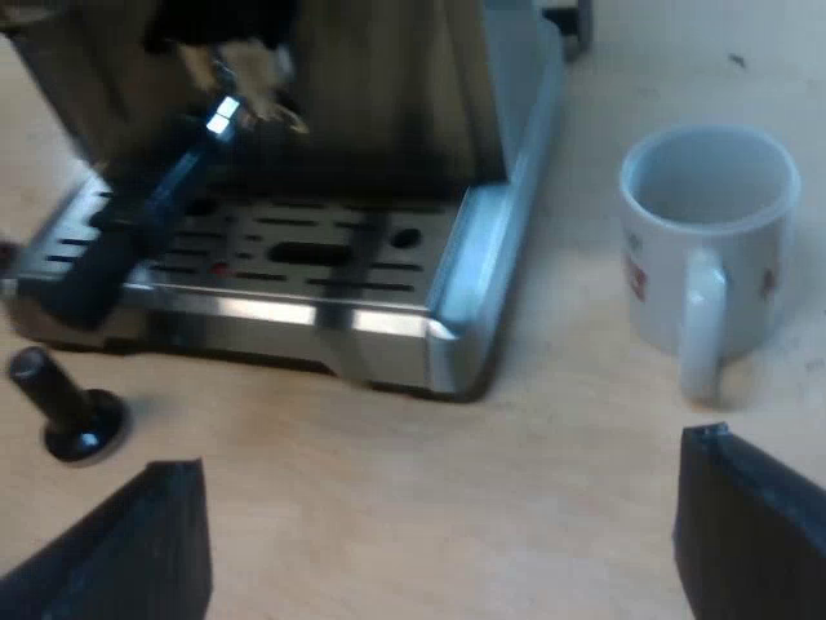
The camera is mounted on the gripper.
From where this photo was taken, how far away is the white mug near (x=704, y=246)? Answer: Around 14.5 inches.
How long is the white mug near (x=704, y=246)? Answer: Around 5.0 inches.
